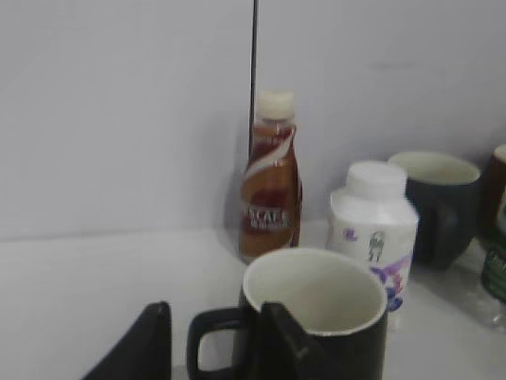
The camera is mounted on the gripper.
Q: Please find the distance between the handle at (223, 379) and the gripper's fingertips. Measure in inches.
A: 6.9 inches
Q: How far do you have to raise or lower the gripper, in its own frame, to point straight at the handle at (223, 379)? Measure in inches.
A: Down by 4.8 inches
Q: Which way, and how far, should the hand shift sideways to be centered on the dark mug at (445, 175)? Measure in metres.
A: Right by 0.224 metres
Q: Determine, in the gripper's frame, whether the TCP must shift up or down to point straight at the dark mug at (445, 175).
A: Down
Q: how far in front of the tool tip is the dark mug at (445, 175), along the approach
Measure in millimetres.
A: 325 millimetres
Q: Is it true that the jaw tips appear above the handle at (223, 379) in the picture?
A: Yes
